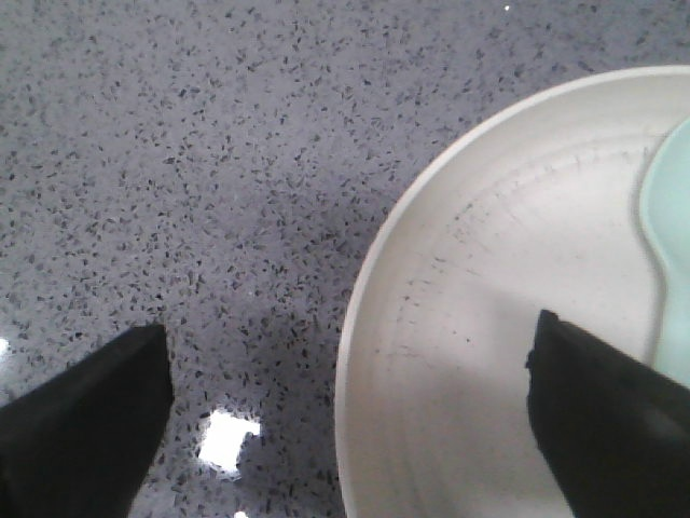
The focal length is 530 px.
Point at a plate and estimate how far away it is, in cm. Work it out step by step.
Location: (515, 226)
Opposite edges: (362, 268), (657, 313)
Size in pixels = √((657 − 362)² + (313 − 268)²) = 298 px
Actual size ≈ 9.5 cm
Depth = focal length × actual size / size in pixels = 530 × 9.5 / 298 = 16.9 cm
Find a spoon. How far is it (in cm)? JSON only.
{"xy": [664, 193], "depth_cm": 16.7}
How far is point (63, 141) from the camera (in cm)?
20.4
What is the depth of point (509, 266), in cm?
17.4
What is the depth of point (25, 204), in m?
0.198
